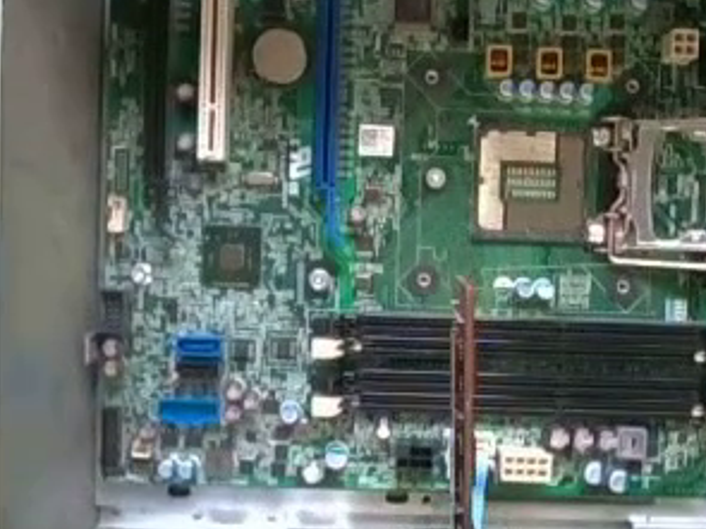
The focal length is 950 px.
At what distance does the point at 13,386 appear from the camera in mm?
283

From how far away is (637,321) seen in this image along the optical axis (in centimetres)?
35.1

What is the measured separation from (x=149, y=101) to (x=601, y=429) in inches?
8.13

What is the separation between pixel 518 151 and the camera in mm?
352

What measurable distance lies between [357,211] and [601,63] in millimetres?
105

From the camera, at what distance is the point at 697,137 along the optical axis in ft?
1.11

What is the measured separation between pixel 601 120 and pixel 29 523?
24.3 cm

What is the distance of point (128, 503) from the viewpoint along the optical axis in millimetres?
368

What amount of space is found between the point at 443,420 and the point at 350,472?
0.134ft

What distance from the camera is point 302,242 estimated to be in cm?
35.7

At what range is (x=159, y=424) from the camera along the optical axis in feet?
1.18

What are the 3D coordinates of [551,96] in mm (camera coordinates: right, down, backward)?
(73, -61, -348)

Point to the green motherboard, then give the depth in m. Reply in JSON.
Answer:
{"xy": [345, 80], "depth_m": 0.356}

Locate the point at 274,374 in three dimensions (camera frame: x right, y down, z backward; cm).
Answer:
(-3.0, 4.2, -35.8)

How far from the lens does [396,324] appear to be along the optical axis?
1.152 feet
